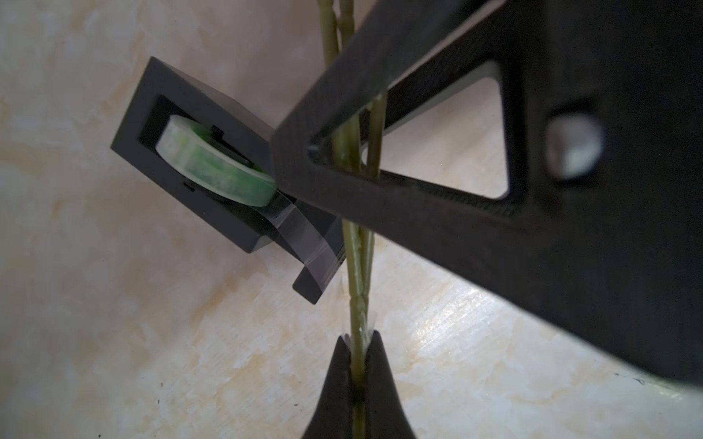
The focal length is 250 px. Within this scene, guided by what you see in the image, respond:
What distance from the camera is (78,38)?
0.162 metres

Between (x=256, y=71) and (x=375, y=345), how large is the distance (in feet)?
0.517

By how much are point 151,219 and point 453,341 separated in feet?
0.717

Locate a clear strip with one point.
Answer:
[304, 236]

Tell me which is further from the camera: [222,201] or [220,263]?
[220,263]

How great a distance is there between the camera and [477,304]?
0.504 ft

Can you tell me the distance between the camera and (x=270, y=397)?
17.7cm

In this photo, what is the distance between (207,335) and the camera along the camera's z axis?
17.6 centimetres

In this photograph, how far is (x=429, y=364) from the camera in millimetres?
161

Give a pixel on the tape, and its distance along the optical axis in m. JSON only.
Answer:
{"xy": [212, 167], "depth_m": 0.091}

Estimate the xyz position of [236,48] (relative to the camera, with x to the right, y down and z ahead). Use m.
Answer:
(-0.072, -0.095, 0.152)

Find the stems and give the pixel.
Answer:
[354, 243]

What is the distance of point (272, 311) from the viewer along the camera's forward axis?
16.9 cm

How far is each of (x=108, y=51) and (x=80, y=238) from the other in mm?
124

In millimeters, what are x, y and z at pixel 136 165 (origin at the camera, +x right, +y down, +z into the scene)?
(-96, -19, 108)

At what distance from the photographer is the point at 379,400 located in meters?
0.064

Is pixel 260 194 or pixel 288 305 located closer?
pixel 260 194

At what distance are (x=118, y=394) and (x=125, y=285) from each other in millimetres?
85

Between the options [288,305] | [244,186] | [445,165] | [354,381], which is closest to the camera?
[354,381]

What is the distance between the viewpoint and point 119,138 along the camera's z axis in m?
0.108
